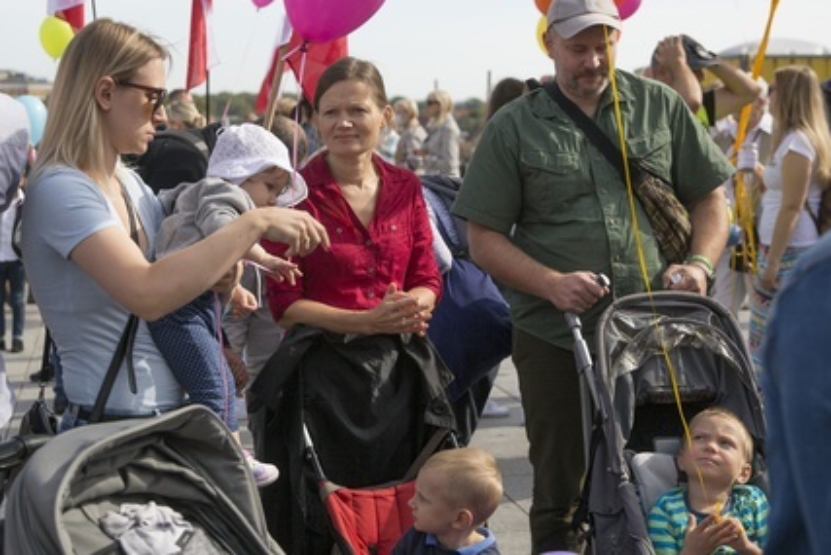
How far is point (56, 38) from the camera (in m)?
11.098
